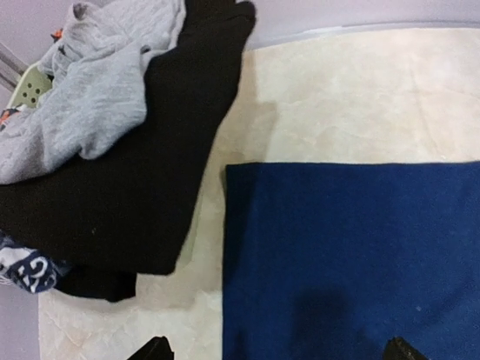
Query: To reach the navy garment at x=349, y=258, which is stationary, would the black garment at x=115, y=213 move closer to the camera or farther from the camera?
Result: Farther
Query: To get to the navy garment at x=349, y=258 in this view, which way must the black garment at x=115, y=213 slide, left or right?
Result: Right
Query: If the goal is to close the gap to the black garment at x=115, y=213, should the gripper travel up or down in the image?
Result: Up
